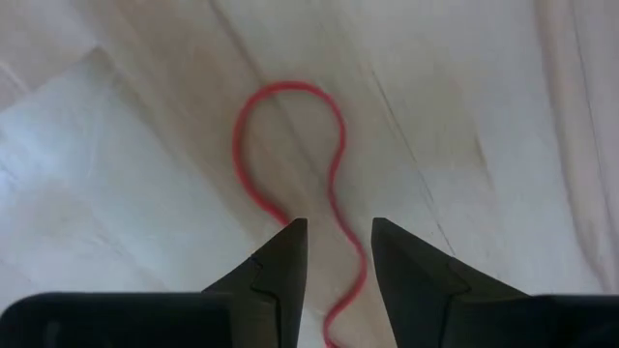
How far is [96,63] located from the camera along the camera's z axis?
0.307ft

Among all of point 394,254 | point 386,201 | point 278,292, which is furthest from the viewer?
point 386,201

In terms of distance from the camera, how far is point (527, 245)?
0.126 metres

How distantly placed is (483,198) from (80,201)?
14.9cm

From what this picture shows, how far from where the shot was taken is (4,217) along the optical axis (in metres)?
0.115

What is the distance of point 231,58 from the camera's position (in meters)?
0.094

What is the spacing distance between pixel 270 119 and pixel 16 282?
4.98 inches

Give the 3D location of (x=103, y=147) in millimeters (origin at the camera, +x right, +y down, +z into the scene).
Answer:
(-69, -10, 105)

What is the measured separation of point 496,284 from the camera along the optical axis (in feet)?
0.205

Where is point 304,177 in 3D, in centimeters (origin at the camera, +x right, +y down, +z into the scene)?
(-0.2, 0.0, 11.2)

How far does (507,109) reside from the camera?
0.104 meters

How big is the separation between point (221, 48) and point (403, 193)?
7.9cm

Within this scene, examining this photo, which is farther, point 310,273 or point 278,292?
point 310,273

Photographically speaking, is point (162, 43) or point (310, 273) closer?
point (162, 43)

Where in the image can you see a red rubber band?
(289, 159)

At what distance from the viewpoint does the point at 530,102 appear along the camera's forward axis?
0.337 feet

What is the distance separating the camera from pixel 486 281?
6.4cm

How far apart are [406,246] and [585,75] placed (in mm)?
83
